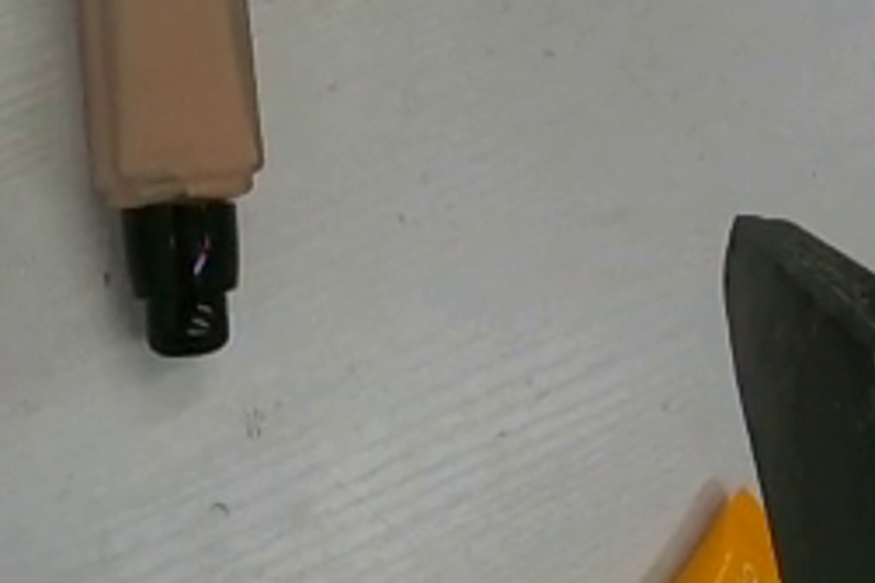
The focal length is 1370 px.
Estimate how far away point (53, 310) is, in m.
0.290
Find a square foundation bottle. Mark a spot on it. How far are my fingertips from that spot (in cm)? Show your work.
Where the fingertips would meet: at (348, 246), depth ≈ 14.9 cm
Square foundation bottle: at (164, 36), depth ≈ 27.6 cm
Forward = object depth - fingertip depth = 27.6 - 14.9 = 12.7 cm
Right of the fingertips ≈ -4.2 cm
Down from the fingertips ≈ -2.8 cm
Total distance = √(forward² + right² + down²) = √(12.7² + (-4.2)² + (-2.8)²) = 13.7 cm
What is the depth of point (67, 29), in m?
0.300
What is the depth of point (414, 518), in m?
0.311
